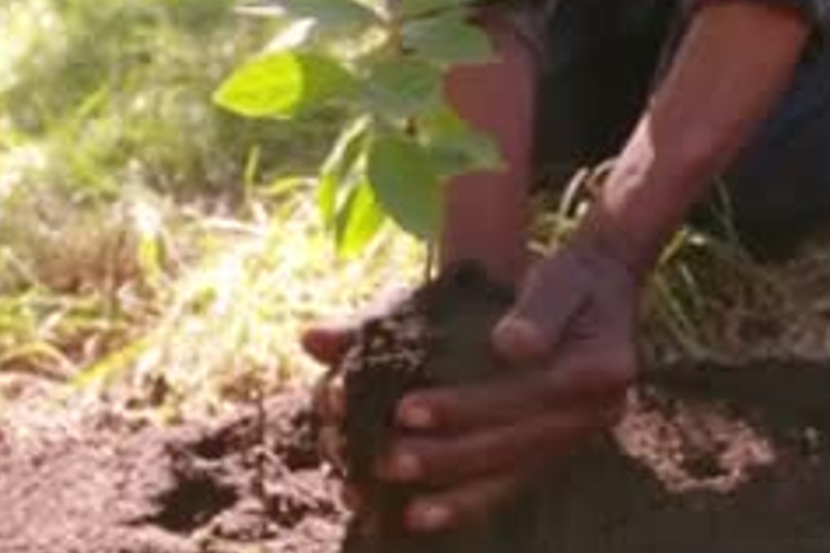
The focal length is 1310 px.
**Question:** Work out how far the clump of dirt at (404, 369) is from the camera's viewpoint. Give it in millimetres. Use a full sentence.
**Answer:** Seen from the camera, the clump of dirt at (404, 369) lies at a depth of 571 millimeters.

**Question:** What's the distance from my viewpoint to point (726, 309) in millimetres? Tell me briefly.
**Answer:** Point (726, 309) lies at roughly 855 millimeters from the camera.

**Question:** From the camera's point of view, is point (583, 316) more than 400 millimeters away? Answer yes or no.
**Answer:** Yes

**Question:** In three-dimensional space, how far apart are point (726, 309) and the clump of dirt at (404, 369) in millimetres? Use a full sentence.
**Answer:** Taking depth into account, point (726, 309) and the clump of dirt at (404, 369) are 333 millimeters apart.

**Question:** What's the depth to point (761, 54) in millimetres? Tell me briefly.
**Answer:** Point (761, 54) lies at roughly 679 millimeters from the camera.

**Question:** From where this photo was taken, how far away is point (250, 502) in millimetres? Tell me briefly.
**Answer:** The depth of point (250, 502) is 639 millimeters.

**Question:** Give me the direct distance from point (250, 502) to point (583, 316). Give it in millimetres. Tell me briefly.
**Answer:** distance from point (250, 502) to point (583, 316) is roughly 190 millimeters

